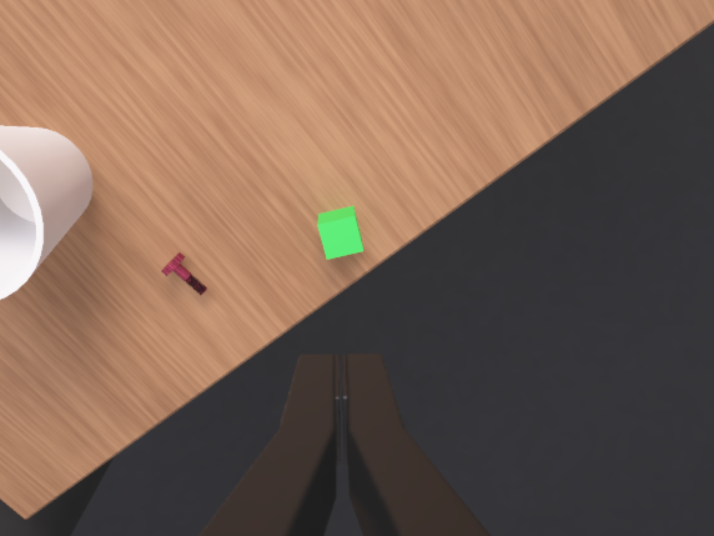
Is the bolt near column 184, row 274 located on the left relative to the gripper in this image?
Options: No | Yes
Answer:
Yes
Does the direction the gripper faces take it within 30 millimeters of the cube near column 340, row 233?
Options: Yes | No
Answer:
Yes
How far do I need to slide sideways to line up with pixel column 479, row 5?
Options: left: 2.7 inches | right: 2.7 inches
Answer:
right: 2.7 inches
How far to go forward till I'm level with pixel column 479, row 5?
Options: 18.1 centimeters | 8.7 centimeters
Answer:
18.1 centimeters
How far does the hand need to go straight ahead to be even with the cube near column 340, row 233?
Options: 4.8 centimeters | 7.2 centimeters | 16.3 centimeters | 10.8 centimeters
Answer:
16.3 centimeters
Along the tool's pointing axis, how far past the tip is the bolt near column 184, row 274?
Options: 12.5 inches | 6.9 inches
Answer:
6.9 inches
